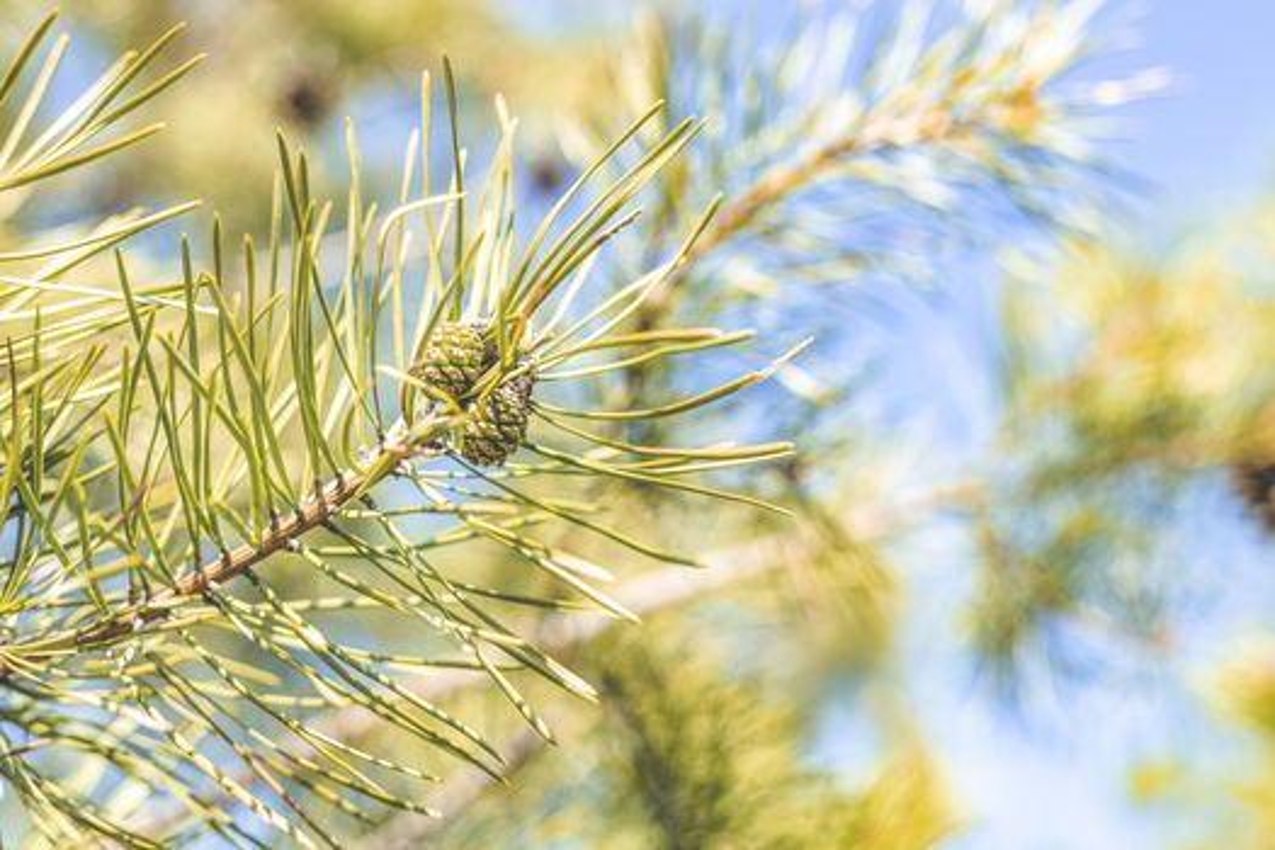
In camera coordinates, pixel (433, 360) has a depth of 28.8 cm.
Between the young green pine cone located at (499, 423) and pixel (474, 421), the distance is 0.4 cm.
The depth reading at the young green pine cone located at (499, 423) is 29.1 cm.
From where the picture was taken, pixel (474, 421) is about 29.0 cm away.
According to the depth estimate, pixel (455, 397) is 28.8 cm from the camera.
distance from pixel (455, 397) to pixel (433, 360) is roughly 0.6 cm
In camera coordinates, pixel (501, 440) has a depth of 29.1 cm.
